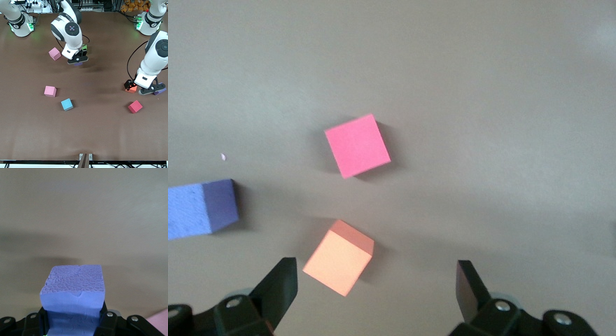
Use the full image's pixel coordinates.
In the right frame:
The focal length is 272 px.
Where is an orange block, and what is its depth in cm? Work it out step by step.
Position in the image: (338, 257)
Endpoints: (323, 284), (358, 231)
Span in pixels = √((358 − 323)² + (284 − 231)²) = 64 px
True span ≈ 8.0 cm
Distance from the camera = focal length × true span / span in pixels = 272 × 8.0 / 64 = 34.0 cm
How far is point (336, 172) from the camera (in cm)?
37.5
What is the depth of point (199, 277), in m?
0.375
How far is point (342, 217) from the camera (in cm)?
37.9
